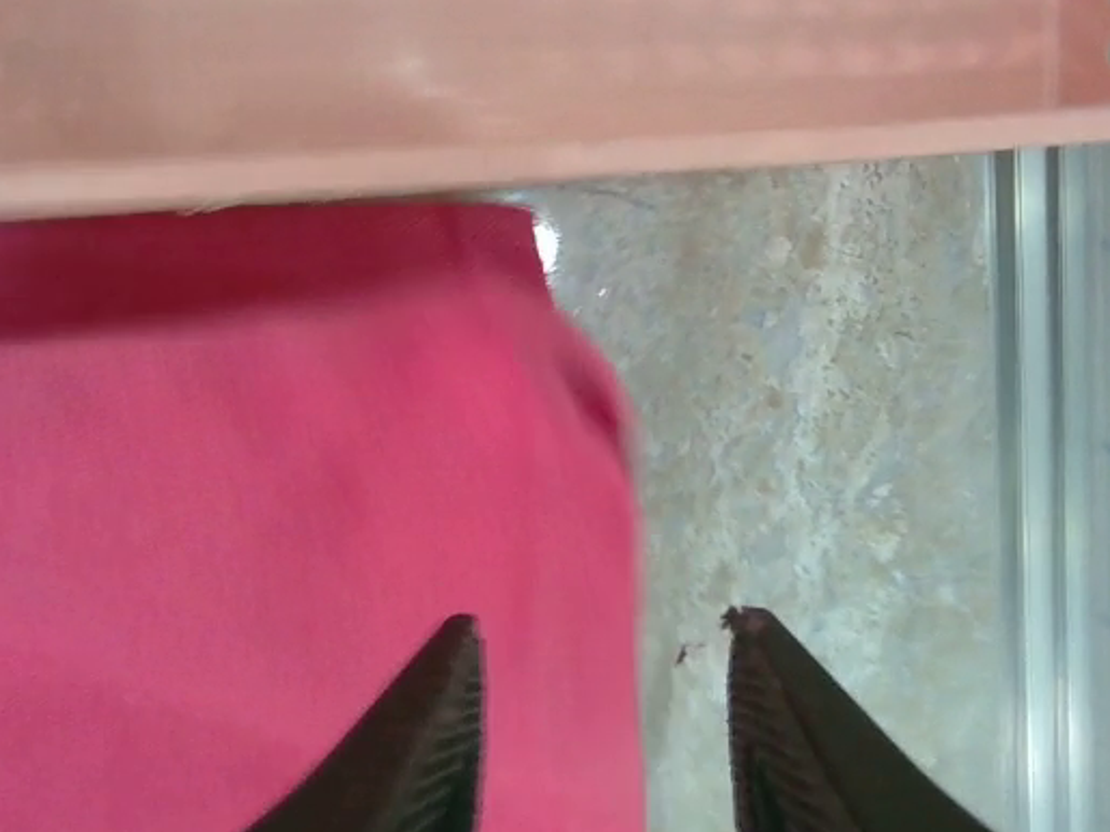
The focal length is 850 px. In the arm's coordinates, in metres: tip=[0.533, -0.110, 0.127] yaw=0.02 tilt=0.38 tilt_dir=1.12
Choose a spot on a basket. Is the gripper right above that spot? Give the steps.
Basket: at (475, 1)
Spot straight below the gripper: (518, 440)
Gap right in the picture ≈ -0.008 m
Gap up in the picture ≈ 0.102 m
Picture right, in the arm's axes = (cos(yaw), sin(yaw)) = (cos(0.02), sin(0.02)) = (1.000, 0.020)
Picture up, in the arm's axes = (-sin(yaw), cos(yaw)) = (-0.020, 1.000)
Move = gap right × picture right + gap up × picture up = -0.008 × (1.000, 0.020) + 0.102 × (-0.020, 1.000) = (-0.010, 0.102) m
Goal = tip + move = (0.533, -0.110) + (-0.010, 0.102) = (0.523, -0.008) m
Distance to move = √((-0.010)² + 0.102²) = 0.102 m
Lined up (within 0.02 m)? 0.102 ≥ 0.02, so no
